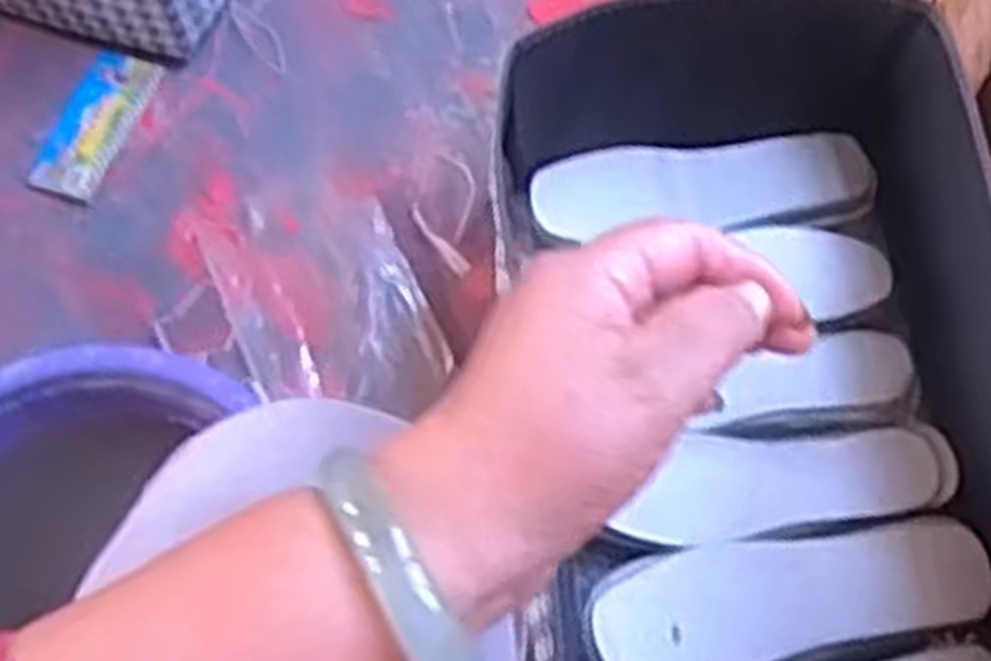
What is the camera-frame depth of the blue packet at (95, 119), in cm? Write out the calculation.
Opposite edges: (133, 57), (49, 195)
True size across the line of sight ≈ 12.3 cm
Size in pixels = sqrt((133 - 49)^2 + (195 - 57)^2) = 162 px
Focal length ≈ 1290 px
Depth = focal length * true size / size in pixels = 1290 * 12.3 / 162 = 97.9 cm
